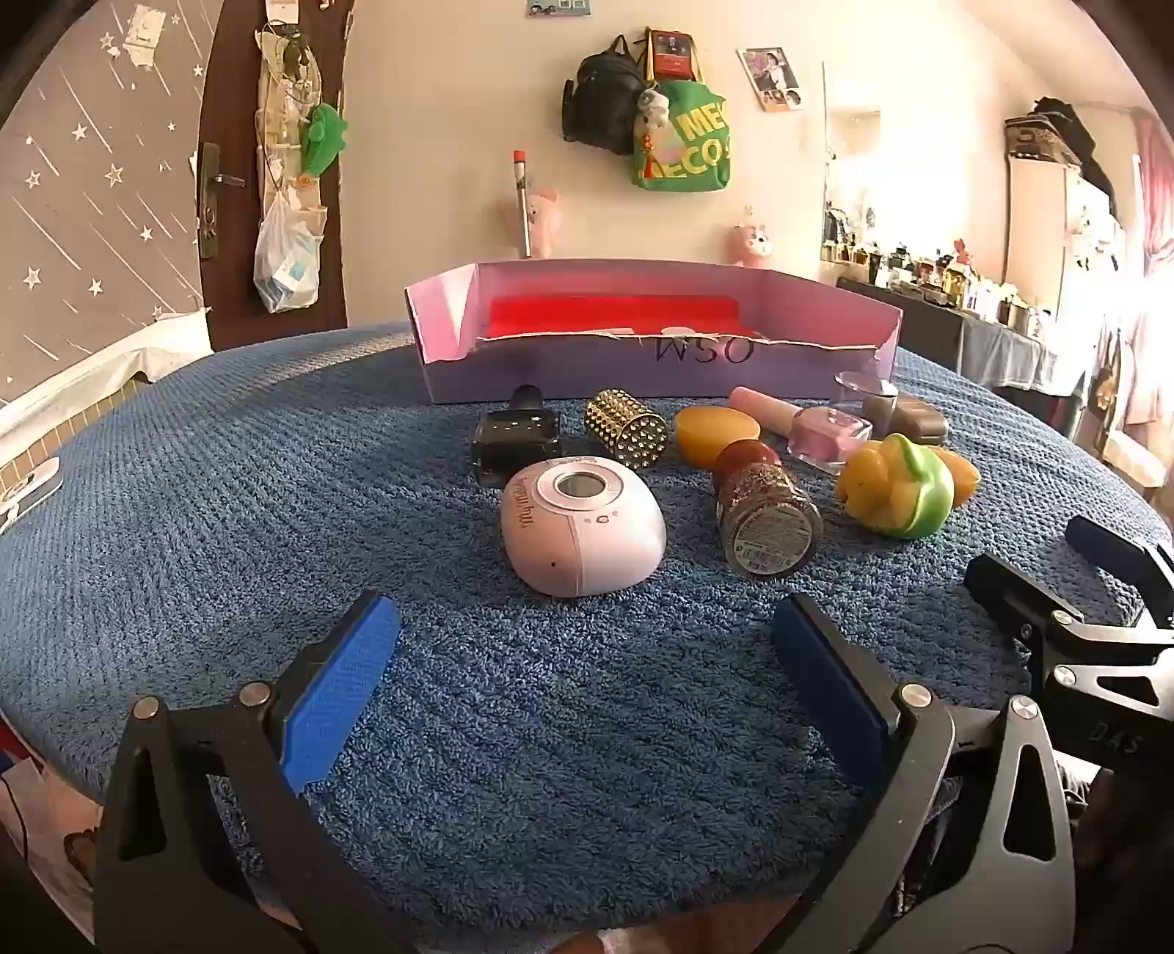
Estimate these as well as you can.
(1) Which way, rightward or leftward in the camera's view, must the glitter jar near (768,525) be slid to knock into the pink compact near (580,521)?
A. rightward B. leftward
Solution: B
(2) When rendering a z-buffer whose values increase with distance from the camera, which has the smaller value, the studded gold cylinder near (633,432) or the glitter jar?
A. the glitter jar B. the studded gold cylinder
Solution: A
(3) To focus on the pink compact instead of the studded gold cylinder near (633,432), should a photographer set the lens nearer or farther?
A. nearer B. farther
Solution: A
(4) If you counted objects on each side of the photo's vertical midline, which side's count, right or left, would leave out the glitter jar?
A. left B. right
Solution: A
